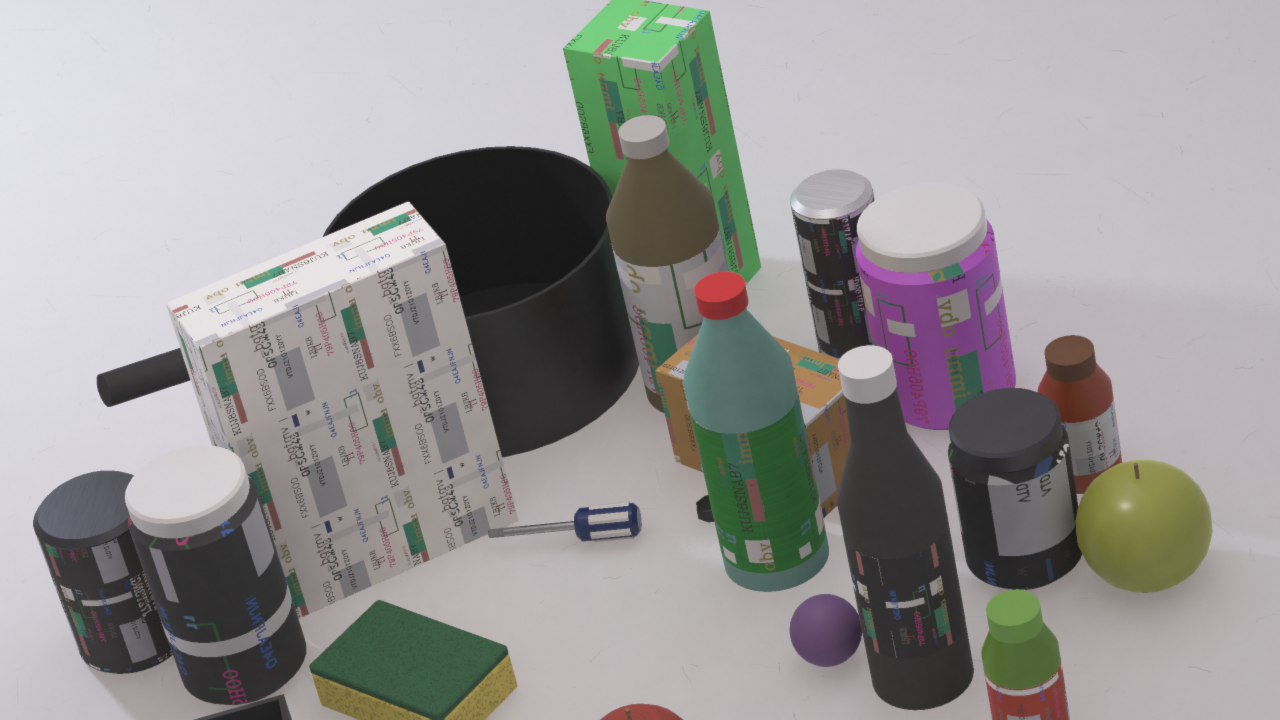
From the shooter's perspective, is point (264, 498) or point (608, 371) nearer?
point (264, 498)

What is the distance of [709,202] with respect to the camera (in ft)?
7.378

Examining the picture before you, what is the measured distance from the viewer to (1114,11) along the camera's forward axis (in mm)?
2615

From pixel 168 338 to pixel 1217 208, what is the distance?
2.412ft

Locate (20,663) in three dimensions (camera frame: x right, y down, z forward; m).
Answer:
(-0.391, 0.192, 2.238)

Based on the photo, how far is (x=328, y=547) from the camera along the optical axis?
2.204 metres

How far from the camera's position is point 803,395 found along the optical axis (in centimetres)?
218.4

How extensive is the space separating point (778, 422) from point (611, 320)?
0.835 ft

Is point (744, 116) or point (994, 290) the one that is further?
point (744, 116)

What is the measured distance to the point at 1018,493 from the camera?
2.065 m

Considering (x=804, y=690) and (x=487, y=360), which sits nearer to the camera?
(x=804, y=690)

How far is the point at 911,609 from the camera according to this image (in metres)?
2.004

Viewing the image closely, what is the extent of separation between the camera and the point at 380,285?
2127mm

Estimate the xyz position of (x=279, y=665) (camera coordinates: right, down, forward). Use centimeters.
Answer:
(-21.9, 18.6, 215.5)

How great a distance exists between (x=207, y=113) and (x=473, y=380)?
62.9 cm

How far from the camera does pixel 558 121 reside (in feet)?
8.648

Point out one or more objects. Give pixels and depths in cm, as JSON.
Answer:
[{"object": "bottle", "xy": [752, 444], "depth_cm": 209.1}, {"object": "can", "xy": [100, 573], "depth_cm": 215.7}]

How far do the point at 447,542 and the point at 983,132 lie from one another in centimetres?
53.5
